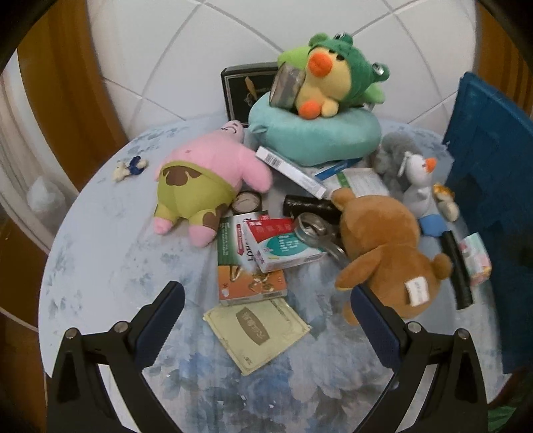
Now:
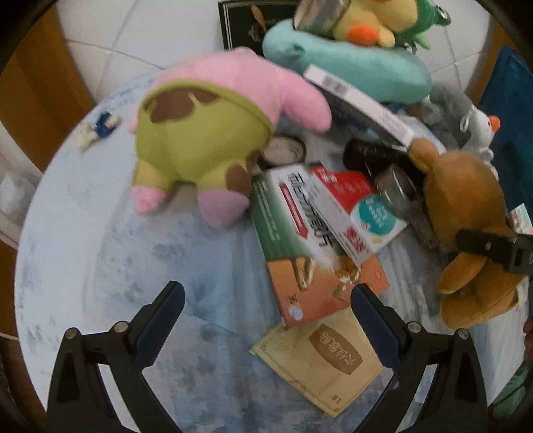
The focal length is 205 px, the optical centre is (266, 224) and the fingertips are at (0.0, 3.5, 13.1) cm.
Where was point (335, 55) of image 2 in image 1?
[286, 130]
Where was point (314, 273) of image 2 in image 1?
[240, 274]
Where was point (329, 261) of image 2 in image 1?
[251, 269]
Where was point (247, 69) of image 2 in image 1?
[218, 154]
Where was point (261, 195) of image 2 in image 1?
[224, 229]
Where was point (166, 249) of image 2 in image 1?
[168, 257]
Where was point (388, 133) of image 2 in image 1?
[307, 190]
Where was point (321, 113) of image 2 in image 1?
[262, 181]
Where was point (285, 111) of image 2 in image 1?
[243, 179]
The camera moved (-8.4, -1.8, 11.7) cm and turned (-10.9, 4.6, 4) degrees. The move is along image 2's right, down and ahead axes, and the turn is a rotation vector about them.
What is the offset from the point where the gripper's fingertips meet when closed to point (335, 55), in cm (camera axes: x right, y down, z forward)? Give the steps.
Match in image 1: (286, 130)
Lens distortion: too large to triangulate
Estimated depth ≈ 16.8 cm
Right of the camera ≈ 8.1 cm
Down from the camera ≈ -19.7 cm
Offset = (right, down, depth) - fingertips = (8.1, -19.7, 16.8) - (0.0, 3.5, 13.1) = (8.1, -23.2, 3.7) cm
Between the fingers? no
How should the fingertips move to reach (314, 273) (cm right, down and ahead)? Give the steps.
Match in image 1: (240, 274)
Lens distortion: small
With the camera's turn undone = (240, 274) rotated by (10.9, -4.6, -4) degrees = (226, 237)
Disparity in x = 226 - 314 = -88 px
Pixels from centre = 226 - 266 = -40 px
Depth = (focal length * move right - pixels from centre * move ahead) / disparity = (205 * (-8.4) - (-40) * 11.7) / (-88) = (-1722 - (-468)) / (-88) = -1254 / (-88) = 14.2 cm
Right of the camera ≈ 3.5 cm
Down from the camera ≈ 3.6 cm
Offset = (right, down, depth) - fingertips = (3.5, 3.6, 14.2) - (0.0, 3.5, 13.1) = (3.5, 0.1, 1.1) cm
Between the fingers? maybe
